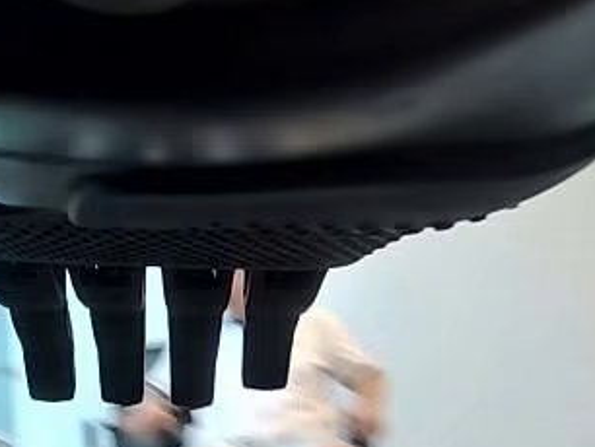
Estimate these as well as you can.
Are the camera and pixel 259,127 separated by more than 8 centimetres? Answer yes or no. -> no
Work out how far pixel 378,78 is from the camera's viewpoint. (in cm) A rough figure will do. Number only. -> 6
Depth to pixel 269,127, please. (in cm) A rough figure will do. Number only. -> 6
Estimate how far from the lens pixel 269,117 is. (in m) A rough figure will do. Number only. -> 0.06
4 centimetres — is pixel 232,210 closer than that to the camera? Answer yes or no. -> no
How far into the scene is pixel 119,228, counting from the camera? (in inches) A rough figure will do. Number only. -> 3
